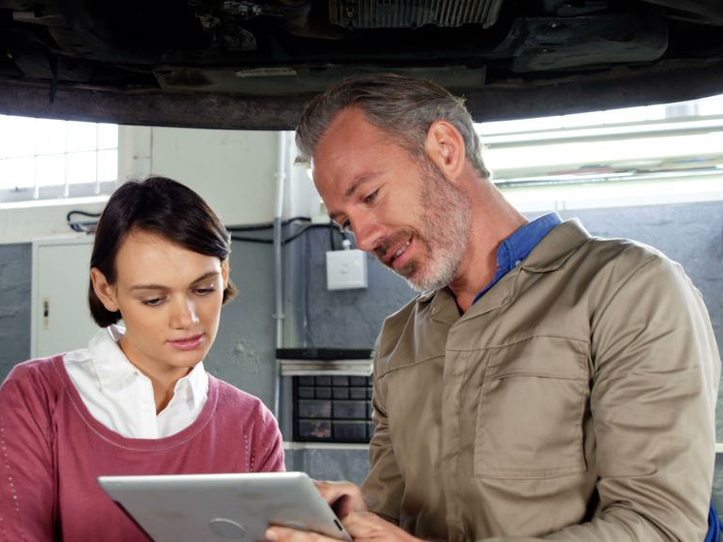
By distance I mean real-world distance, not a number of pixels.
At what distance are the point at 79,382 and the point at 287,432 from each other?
220cm

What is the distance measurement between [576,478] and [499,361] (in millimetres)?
189

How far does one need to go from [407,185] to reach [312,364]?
2.18 metres

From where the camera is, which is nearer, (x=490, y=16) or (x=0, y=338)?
(x=490, y=16)

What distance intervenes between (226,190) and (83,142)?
3.97 ft

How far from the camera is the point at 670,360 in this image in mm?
1130

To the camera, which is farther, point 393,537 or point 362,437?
point 362,437

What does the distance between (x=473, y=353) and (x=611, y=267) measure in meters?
0.23

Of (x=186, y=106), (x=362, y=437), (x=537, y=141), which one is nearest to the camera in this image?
(x=186, y=106)

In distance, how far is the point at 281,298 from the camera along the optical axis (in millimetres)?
3748

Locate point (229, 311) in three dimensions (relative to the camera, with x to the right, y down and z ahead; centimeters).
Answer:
(-58, 18, 386)

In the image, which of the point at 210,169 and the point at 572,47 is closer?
the point at 572,47

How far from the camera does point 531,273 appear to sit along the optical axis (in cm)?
133

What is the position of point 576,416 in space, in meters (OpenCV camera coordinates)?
(0.29, 0.20, 1.21)

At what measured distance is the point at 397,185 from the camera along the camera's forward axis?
1.39 metres

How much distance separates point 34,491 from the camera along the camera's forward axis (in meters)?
1.36

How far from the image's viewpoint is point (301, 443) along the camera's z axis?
3560 mm

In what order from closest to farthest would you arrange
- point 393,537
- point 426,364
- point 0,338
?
point 393,537 < point 426,364 < point 0,338

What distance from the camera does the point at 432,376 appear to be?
143 centimetres

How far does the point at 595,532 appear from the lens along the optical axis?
3.56 ft

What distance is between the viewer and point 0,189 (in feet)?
15.8

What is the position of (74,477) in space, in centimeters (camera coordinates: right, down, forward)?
(-46, 33, 140)

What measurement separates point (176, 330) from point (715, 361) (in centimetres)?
83
